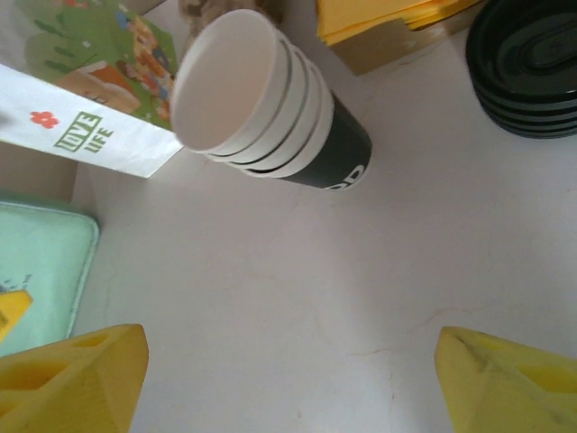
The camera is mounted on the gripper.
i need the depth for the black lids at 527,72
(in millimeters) 209 millimeters.
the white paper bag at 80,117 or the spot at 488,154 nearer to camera The spot at 488,154.
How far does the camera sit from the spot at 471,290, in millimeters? 251 millimeters.
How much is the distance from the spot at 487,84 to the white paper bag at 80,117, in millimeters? 395 millimeters.
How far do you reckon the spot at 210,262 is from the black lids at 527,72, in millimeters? 347 millimeters.
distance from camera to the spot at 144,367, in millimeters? 94 millimeters.
